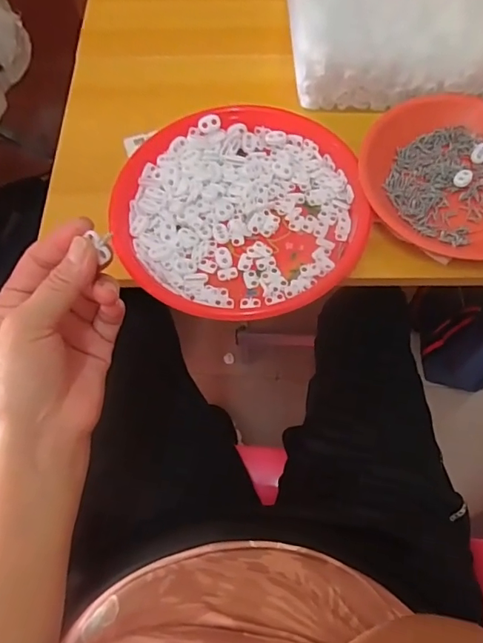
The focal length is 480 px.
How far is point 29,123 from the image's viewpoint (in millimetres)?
983

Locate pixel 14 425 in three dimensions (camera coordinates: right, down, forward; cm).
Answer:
(-12.0, 5.6, 26.3)

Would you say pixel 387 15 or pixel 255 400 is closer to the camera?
pixel 387 15

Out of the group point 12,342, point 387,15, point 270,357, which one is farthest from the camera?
point 270,357

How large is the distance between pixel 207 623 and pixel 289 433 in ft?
0.876

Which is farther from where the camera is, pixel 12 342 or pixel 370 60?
pixel 370 60

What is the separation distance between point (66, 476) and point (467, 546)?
36.4 centimetres

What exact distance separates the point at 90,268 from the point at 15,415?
3.46 inches

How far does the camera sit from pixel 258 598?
318mm

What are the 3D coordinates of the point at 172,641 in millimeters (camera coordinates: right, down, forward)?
(-43, 196, 281)

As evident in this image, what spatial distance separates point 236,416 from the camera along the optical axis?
933 millimetres

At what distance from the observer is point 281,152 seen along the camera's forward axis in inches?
20.26

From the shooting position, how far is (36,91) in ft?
3.210

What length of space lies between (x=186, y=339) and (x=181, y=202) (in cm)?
66.7

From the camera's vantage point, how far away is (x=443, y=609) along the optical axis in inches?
15.27

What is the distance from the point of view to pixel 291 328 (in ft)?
2.938

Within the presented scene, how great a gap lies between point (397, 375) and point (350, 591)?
0.803ft

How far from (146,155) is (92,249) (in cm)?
25.7

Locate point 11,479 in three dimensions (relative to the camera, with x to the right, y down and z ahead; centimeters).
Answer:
(-12.7, 8.9, 27.2)

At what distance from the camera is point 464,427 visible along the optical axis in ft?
2.844

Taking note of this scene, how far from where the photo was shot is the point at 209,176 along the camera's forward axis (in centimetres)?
49.6

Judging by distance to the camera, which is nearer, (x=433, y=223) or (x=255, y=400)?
(x=433, y=223)

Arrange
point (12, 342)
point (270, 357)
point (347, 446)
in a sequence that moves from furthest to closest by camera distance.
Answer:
1. point (270, 357)
2. point (347, 446)
3. point (12, 342)
